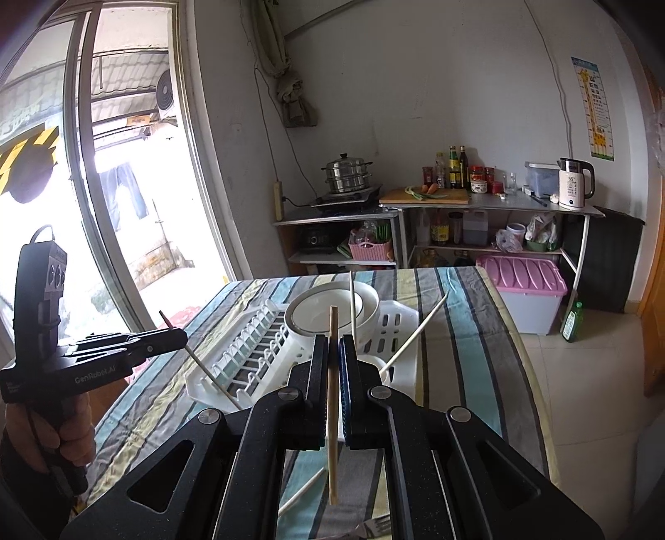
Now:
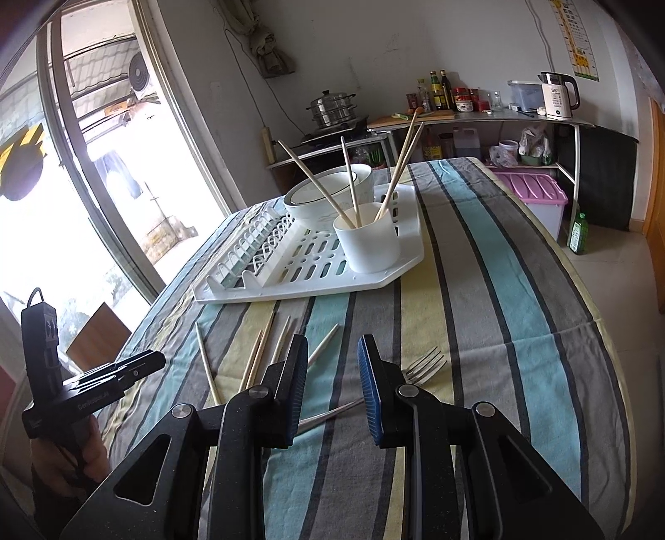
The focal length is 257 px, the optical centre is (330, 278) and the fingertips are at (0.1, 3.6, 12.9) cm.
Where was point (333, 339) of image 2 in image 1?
[318, 482]
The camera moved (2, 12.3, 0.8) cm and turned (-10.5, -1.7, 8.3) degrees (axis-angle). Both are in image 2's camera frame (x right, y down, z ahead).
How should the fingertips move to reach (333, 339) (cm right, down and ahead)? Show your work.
Same point in image 1: (318, 482)
Lens distortion: too large to triangulate
Estimated depth ≈ 25.3 cm
Right of the camera = (x - centre x) · depth / focal length = (333 - 330) · 25.3 / 257 = 0.3 cm
Down from the camera = (y - centre y) · depth / focal length = (339 - 278) · 25.3 / 257 = 6.0 cm
From the fingertips = (right, down, depth) - fingertips = (0.3, 6.0, 25.3) - (0.1, 3.6, 12.9) = (0.2, 2.4, 12.4) cm
Between the fingers? no
